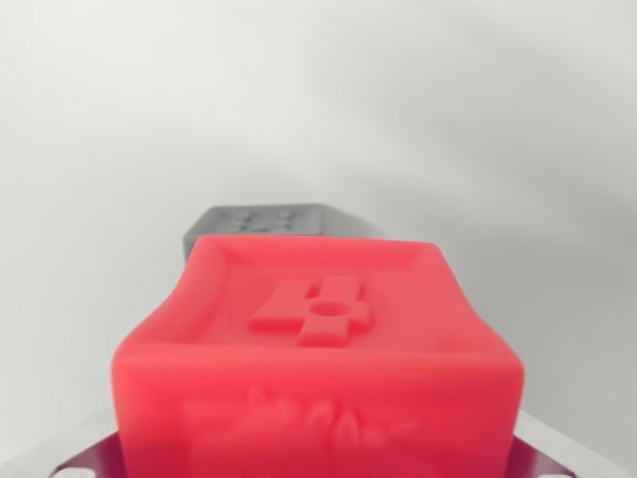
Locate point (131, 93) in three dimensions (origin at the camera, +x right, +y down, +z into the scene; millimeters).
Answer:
(-90, -68, 235)

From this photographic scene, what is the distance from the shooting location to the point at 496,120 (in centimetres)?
23.8

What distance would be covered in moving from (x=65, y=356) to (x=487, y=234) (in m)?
0.230

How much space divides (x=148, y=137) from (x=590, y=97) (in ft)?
0.679

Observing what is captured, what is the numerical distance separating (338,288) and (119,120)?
0.188 meters

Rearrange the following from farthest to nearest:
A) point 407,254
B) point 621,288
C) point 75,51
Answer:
point 621,288
point 75,51
point 407,254

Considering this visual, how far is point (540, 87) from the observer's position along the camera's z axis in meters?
0.233

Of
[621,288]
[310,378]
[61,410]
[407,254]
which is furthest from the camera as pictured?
[61,410]

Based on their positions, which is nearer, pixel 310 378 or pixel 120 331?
pixel 310 378

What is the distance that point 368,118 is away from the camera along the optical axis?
9.34 inches

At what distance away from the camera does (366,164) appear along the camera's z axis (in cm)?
24.4

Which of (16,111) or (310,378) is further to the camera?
(16,111)

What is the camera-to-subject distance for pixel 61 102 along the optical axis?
0.236 meters

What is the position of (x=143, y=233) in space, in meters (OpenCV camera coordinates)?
(-0.091, -0.004, 0.253)

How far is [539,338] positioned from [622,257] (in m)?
0.058

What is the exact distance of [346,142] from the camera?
0.241 metres

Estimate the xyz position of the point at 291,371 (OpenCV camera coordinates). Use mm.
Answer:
(-5, 18, 68)

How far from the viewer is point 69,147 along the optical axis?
242 mm

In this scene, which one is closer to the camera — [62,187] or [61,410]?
[62,187]

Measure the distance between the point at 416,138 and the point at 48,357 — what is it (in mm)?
224

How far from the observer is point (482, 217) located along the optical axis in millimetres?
251

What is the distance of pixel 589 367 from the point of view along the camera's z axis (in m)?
0.274

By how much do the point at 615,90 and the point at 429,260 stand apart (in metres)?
0.185
